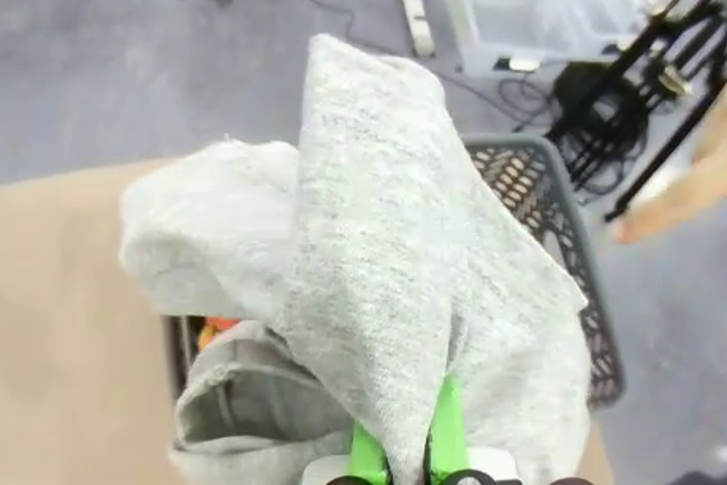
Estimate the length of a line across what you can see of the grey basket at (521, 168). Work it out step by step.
Physical size: about 20.8 cm
Opposite edges: (505, 135), (623, 382)
Size in the image = sqrt((623 - 505)^2 + (382 - 135)^2) = 274 px
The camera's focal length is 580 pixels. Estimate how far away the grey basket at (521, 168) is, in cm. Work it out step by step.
Depth = focal length * physical size / size in the image = 580 * 20.8 / 274 = 44.0 cm
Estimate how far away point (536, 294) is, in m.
0.154
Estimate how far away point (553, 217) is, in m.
0.456
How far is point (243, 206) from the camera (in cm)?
14.4
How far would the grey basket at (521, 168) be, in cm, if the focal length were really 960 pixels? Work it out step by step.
Depth = focal length * physical size / size in the image = 960 * 20.8 / 274 = 72.9 cm
